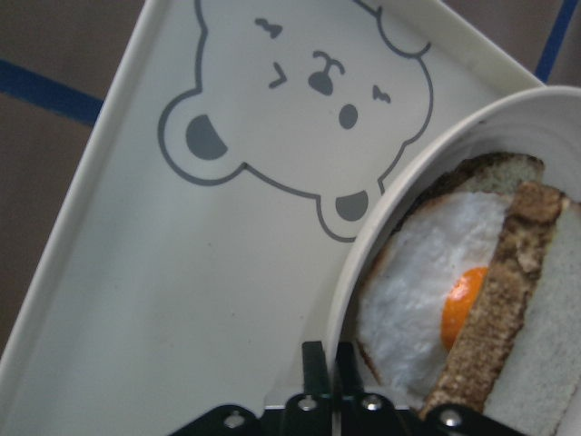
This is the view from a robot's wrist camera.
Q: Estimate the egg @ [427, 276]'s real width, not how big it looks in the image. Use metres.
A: I'd estimate 0.041 m.
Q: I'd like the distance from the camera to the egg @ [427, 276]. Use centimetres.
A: About 16.6 cm.
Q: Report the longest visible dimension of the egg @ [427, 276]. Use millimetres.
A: It comes to about 82 mm.
